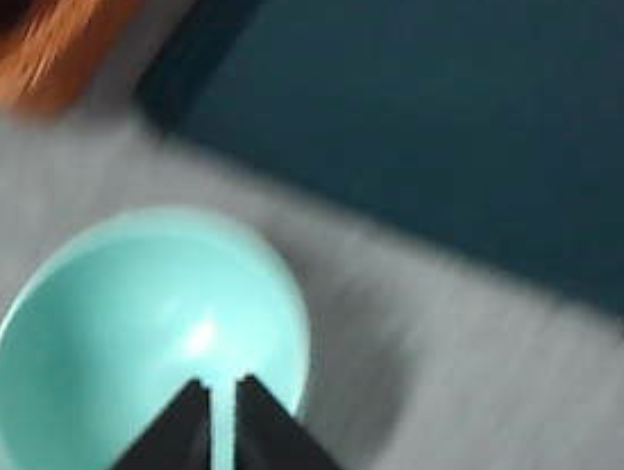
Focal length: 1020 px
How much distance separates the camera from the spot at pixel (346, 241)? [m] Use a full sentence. The scene depth at the spot at pixel (346, 241) is 0.42 metres.
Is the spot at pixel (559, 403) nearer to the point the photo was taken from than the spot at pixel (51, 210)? Yes
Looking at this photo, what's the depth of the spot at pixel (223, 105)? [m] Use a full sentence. From the lens, the spot at pixel (223, 105) is about 0.47 metres away.
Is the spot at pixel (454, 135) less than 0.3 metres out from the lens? No
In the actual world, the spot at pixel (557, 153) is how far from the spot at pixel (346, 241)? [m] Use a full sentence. Between the spot at pixel (557, 153) and the spot at pixel (346, 241), the distance is 0.09 metres.
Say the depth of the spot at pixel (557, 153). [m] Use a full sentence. Seen from the camera, the spot at pixel (557, 153) lies at a depth of 0.42 metres.
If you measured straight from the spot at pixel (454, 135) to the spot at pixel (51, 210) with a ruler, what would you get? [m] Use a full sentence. The straight-line distance between the spot at pixel (454, 135) and the spot at pixel (51, 210) is 0.19 metres.
